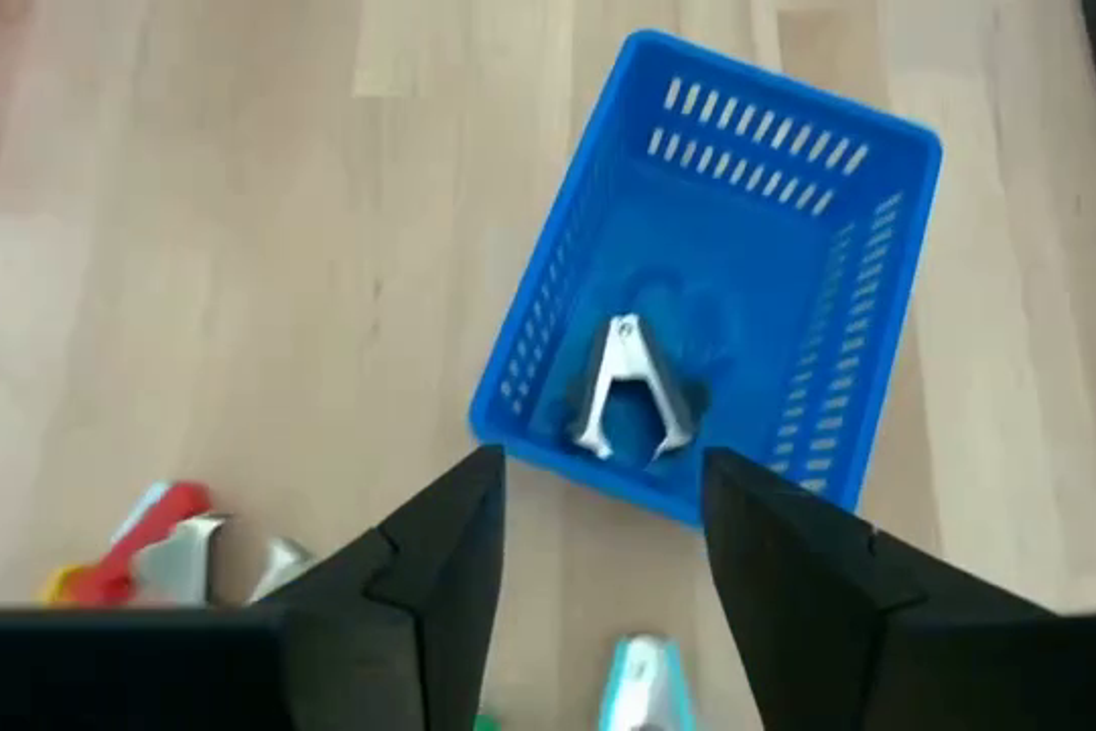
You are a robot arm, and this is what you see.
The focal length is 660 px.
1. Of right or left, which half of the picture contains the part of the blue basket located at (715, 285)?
right
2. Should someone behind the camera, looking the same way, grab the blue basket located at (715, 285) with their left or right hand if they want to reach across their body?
left
